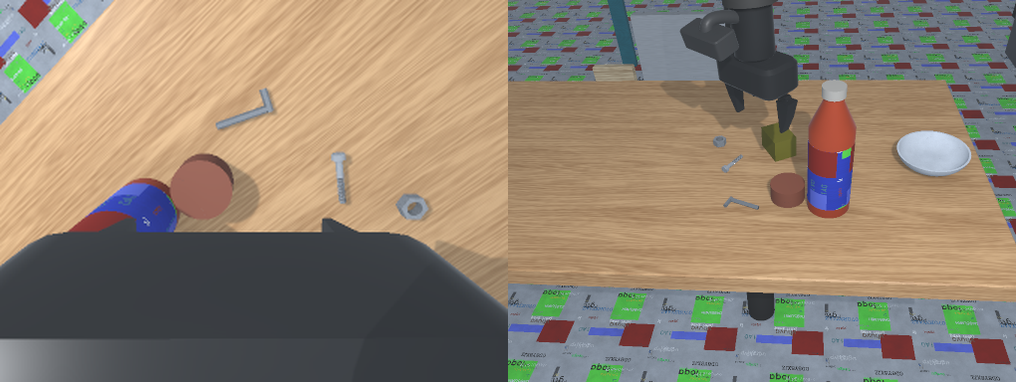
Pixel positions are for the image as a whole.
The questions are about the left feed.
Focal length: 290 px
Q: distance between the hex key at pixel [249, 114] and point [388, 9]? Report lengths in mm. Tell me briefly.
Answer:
Roughly 131 millimetres in a straight line.
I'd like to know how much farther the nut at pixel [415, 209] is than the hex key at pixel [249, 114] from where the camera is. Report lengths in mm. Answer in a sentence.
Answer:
The nut at pixel [415, 209] sits 37 millimetres further back.
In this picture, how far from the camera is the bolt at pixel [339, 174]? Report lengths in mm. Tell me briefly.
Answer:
Depth: 248 millimetres.
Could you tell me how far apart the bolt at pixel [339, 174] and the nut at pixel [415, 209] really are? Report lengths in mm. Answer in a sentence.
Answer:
The distance is about 78 millimetres.
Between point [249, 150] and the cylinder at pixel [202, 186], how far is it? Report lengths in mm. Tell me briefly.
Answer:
Roughly 51 millimetres.
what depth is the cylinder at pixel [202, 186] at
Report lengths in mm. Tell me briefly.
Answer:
229 millimetres or so.
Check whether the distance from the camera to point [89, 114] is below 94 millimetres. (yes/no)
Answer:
No
